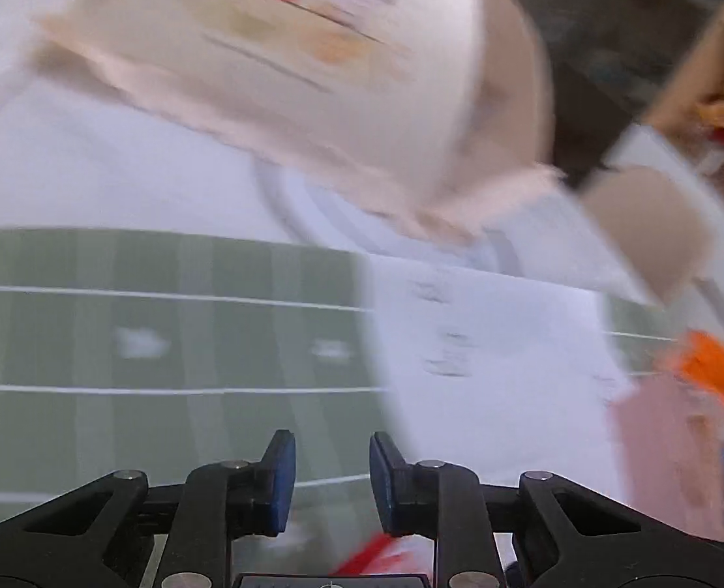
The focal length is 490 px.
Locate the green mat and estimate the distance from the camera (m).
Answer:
[68,339], 0.187 m

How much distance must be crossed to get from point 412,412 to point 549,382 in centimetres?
13.5

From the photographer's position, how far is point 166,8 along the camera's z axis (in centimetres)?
34.4

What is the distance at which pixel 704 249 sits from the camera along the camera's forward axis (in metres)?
0.950

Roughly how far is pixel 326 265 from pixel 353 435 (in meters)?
0.101

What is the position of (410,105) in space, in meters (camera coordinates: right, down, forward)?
(0.043, -0.161, 0.393)

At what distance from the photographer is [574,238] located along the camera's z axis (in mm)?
592

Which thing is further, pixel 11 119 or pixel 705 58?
pixel 705 58

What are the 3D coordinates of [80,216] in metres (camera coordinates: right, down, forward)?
(-0.160, -0.047, 0.244)

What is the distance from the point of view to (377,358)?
26.9 cm

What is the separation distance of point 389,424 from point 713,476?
0.241 metres

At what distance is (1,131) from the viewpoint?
258 millimetres

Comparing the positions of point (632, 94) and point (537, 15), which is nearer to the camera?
point (632, 94)

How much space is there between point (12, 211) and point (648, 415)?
44.0 centimetres

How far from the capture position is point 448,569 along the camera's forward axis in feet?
0.206

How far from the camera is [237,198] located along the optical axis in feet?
1.048

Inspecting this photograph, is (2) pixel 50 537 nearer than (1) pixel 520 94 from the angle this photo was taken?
Yes

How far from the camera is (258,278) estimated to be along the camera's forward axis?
0.256 metres
